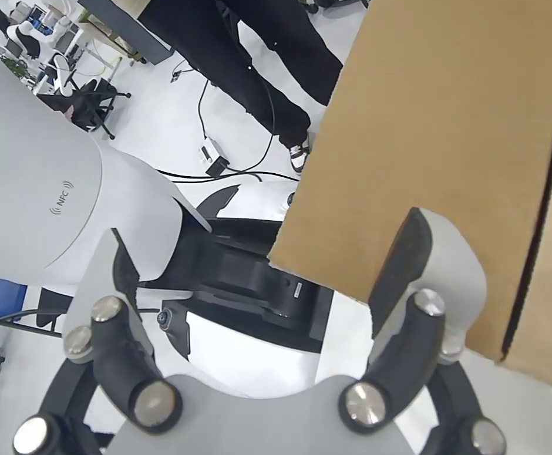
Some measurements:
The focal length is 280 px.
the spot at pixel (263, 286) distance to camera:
68.7cm
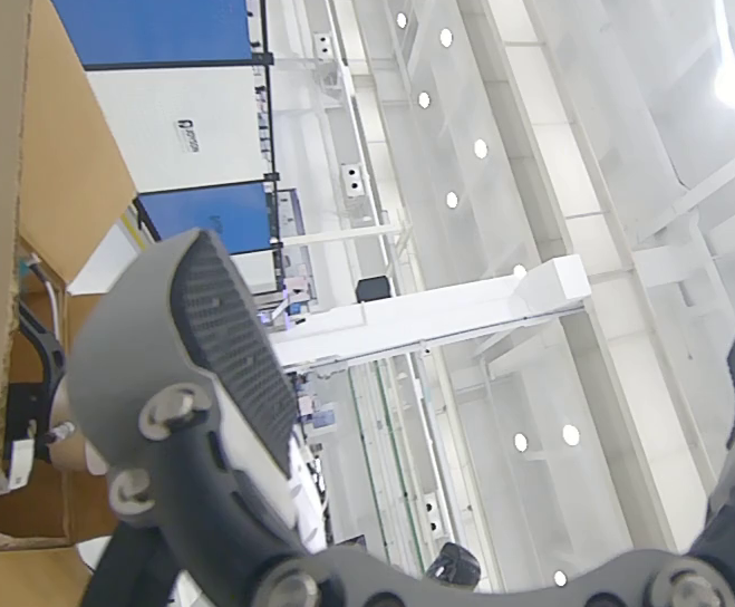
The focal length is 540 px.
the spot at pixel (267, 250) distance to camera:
568.5cm
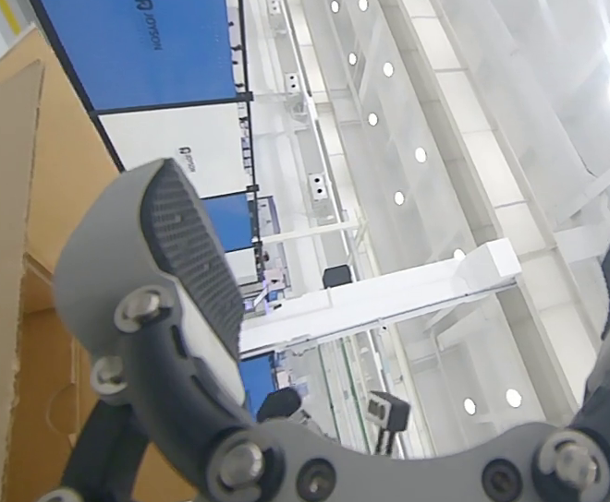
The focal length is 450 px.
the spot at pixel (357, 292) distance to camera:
790.9cm
